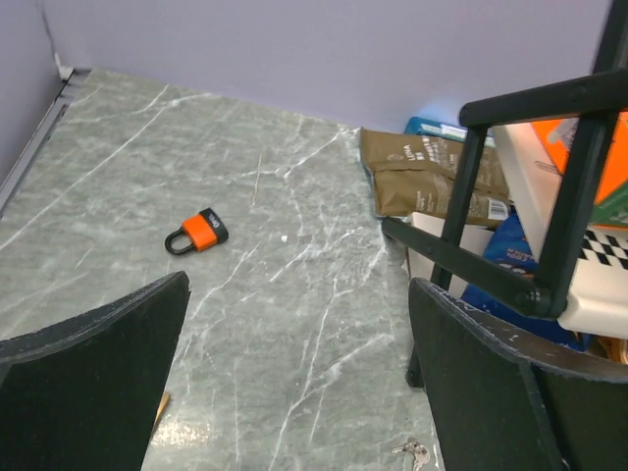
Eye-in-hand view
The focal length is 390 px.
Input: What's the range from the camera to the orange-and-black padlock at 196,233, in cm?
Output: 46.4
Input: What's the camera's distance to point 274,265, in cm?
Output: 49.0
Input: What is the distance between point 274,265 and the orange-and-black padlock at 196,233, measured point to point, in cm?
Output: 10.3
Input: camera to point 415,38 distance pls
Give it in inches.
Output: 22.8
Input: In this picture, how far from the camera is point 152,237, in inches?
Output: 18.4
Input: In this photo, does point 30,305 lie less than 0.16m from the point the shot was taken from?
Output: No.
